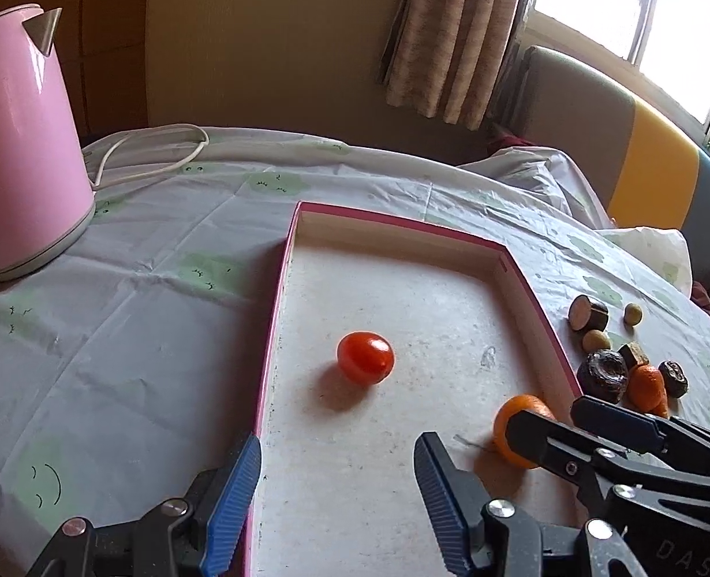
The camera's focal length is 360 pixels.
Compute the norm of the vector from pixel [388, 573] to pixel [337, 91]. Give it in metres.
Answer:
1.338
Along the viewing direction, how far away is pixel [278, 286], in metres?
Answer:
0.193
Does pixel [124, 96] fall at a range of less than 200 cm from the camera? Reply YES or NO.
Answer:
YES
